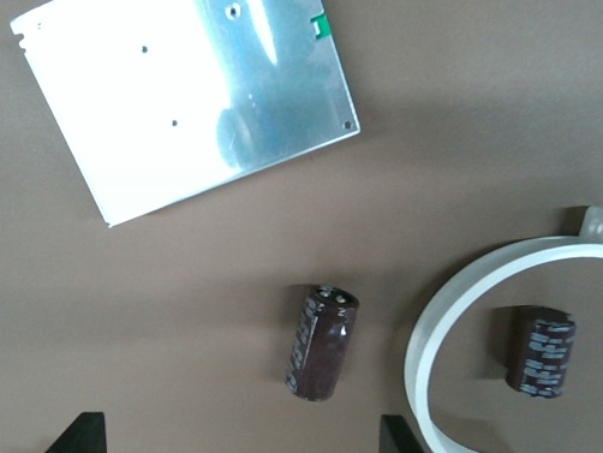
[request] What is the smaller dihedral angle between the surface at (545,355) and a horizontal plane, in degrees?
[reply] 18°
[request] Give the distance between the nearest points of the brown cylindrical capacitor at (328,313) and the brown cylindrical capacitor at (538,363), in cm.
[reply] 9.4 cm
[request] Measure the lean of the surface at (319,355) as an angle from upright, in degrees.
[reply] 87°
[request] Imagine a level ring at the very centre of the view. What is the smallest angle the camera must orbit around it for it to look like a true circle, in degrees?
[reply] 14°
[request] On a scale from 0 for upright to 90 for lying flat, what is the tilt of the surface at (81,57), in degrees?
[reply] 89°
